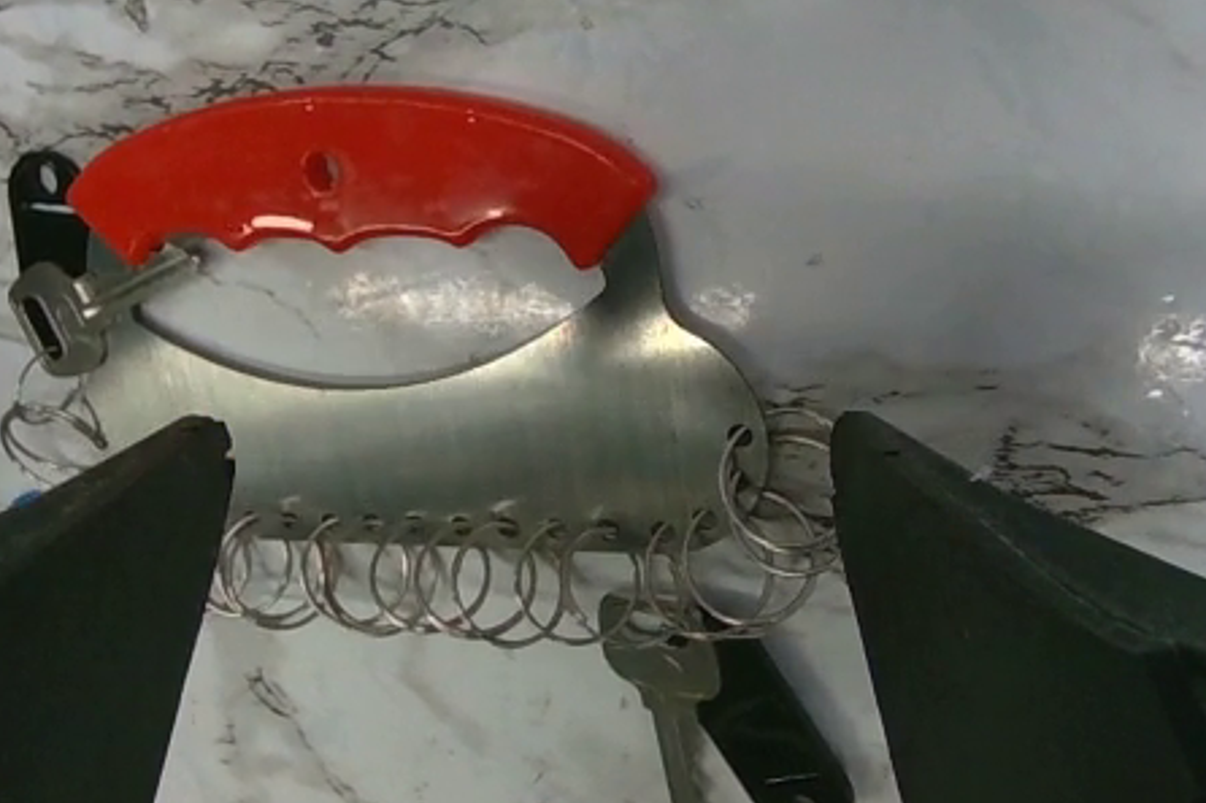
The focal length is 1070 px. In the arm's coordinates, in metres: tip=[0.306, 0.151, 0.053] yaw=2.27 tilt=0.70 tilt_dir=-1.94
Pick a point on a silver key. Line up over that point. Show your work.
Silver key: pixel (677, 671)
Where the gripper would land: (617, 355)
Error right in the picture ≈ 0.012 m
Error up in the picture ≈ -0.060 m
Picture right, in the arm's axes = (cos(yaw), sin(yaw)) = (cos(2.27), sin(2.27)) = (-0.644, 0.765)
Picture up, in the arm's axes = (-sin(yaw), cos(yaw)) = (-0.765, -0.644)
Move = error right * picture right + error up * picture up = 0.012 * (-0.644, 0.765) + (-0.060) * (-0.765, -0.644) = (0.038, 0.048) m
Target = tip + move = (0.306, 0.151) + (0.038, 0.048) = (0.344, 0.199) m
Distance to move = sqrt(0.038^2 + 0.048^2) = 0.061 m
Already lined up (within 0.02 m)? 0.061 >= 0.02, so no
